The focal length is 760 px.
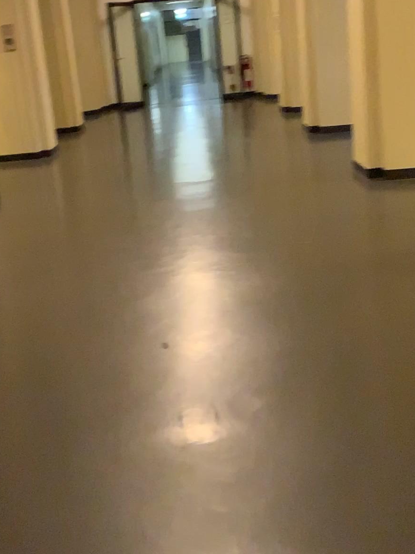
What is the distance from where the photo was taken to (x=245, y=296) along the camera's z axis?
4055 mm

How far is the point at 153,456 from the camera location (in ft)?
8.68

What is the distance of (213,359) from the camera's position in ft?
11.0

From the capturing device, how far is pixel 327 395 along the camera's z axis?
294 cm

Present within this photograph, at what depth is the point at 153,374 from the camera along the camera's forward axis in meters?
3.26

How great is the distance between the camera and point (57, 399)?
10.2 ft

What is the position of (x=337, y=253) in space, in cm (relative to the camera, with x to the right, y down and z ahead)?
(78, -14, 455)

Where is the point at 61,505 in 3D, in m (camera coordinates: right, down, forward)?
(-0.45, 0.70, 2.42)

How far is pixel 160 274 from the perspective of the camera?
178 inches

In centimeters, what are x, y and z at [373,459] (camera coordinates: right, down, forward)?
(54, 58, 251)

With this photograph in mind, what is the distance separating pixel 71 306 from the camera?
163 inches

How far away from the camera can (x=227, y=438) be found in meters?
2.72
